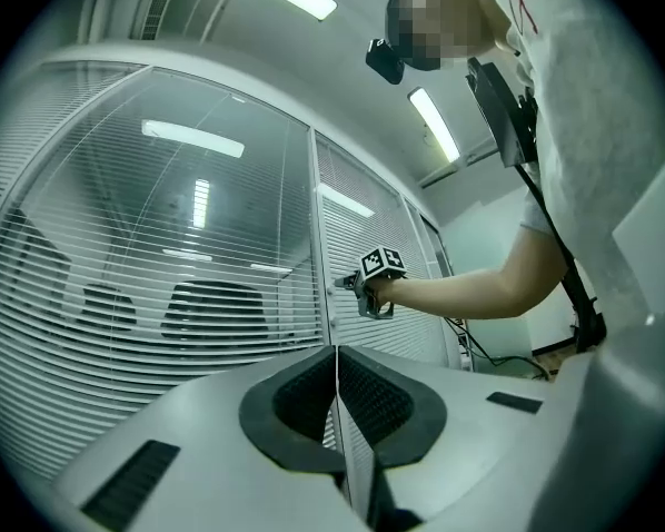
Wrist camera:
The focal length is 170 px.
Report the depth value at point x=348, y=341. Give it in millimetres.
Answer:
567
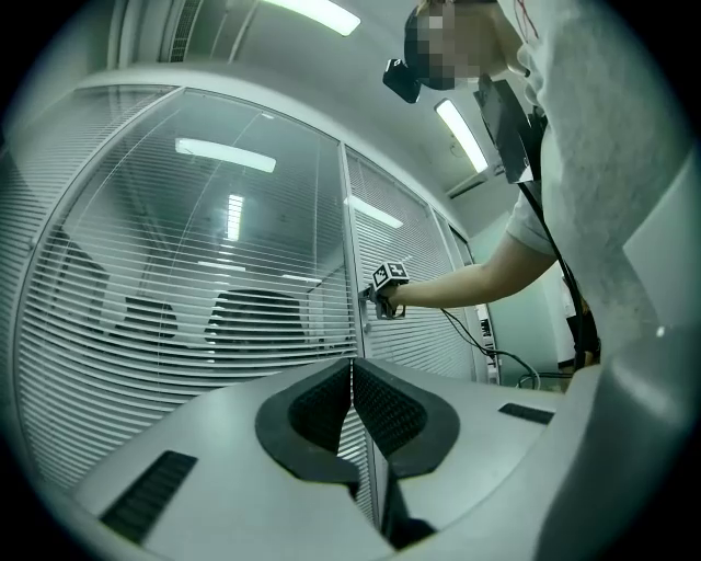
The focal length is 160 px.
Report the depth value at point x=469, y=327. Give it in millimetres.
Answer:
1145
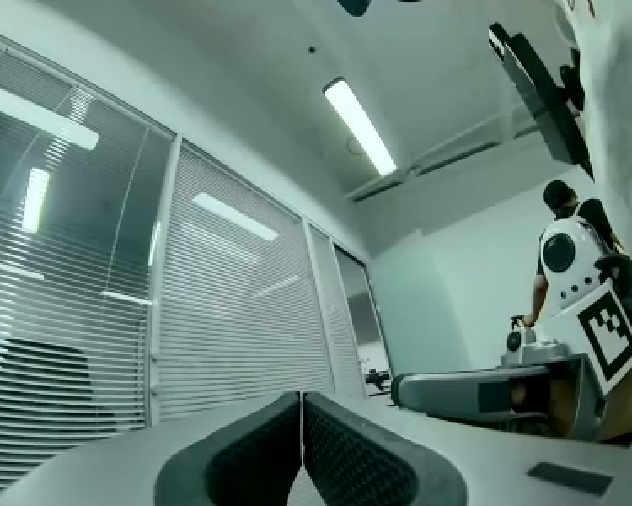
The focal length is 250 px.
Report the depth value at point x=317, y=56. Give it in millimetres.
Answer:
2084
